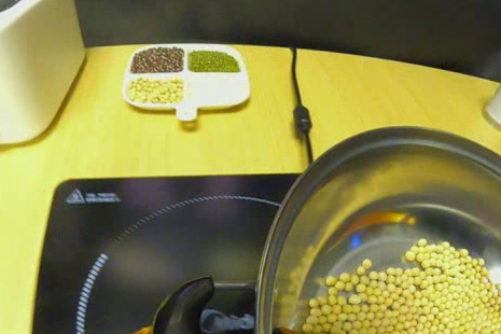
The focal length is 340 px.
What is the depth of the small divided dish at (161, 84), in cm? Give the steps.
True span ~ 15.5 cm
Opposite edges: (123, 81), (248, 81)
Apparent span = 248 - 123 = 125 px
Distance from the camera = focal length * true span / apparent span = 340 * 15.5 / 125 = 42.2 cm
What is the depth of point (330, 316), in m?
0.182
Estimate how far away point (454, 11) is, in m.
0.388
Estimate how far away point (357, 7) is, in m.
0.409
